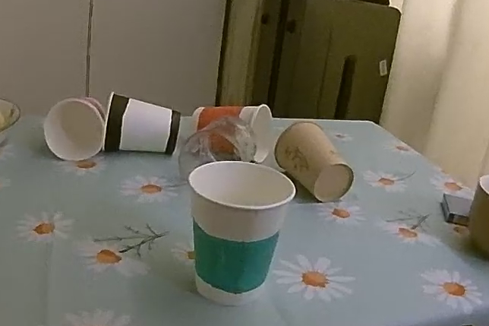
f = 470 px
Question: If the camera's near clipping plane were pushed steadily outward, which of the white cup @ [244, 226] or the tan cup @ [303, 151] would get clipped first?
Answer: the white cup

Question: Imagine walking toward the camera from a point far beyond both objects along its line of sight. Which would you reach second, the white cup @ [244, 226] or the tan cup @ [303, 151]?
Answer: the white cup

